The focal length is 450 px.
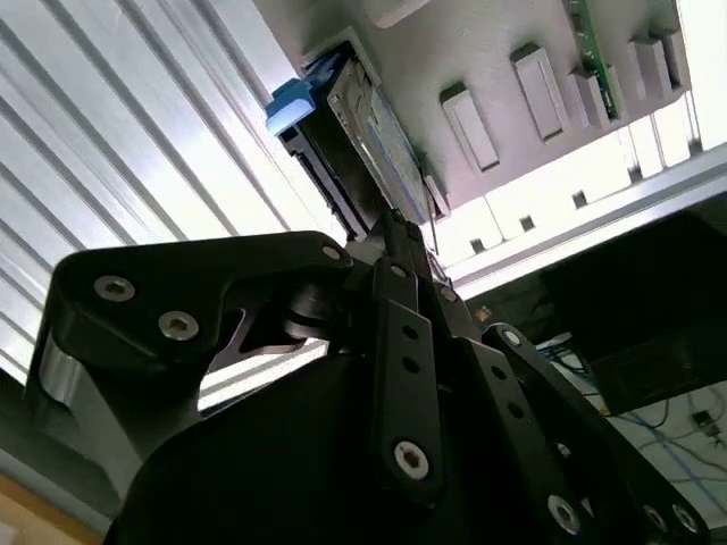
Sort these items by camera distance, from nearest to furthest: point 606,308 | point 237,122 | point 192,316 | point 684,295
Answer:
1. point 192,316
2. point 237,122
3. point 684,295
4. point 606,308

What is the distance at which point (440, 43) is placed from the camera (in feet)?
0.88

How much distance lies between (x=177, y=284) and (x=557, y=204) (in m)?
0.30

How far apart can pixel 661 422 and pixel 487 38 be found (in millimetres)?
1773

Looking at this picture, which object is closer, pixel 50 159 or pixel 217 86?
pixel 217 86

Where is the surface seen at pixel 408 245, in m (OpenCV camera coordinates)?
(0.015, -0.008, 0.144)

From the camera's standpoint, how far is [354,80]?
203 millimetres

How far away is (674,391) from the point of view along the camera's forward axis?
1039 millimetres

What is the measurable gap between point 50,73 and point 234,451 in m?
0.33

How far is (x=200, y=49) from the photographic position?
281 millimetres

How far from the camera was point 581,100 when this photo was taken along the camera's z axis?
277 mm

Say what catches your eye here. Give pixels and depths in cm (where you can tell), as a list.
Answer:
- table slats (138, 136): 31.1 cm
- disk (369, 126)
- fixture (534, 68): 26.4 cm

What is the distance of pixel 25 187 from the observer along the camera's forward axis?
1.096ft

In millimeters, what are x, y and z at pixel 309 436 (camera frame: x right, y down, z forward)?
(-8, 26, 69)

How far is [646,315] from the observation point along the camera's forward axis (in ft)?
3.42

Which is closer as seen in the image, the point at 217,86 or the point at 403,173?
the point at 403,173

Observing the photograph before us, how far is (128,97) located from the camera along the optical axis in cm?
29.8
